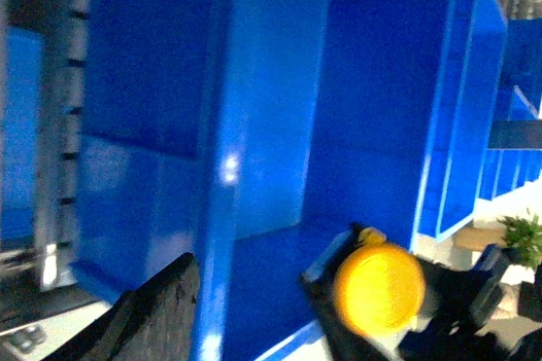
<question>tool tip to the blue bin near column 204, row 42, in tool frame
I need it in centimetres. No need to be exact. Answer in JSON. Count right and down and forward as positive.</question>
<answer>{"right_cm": -7, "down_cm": -2, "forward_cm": 14}</answer>
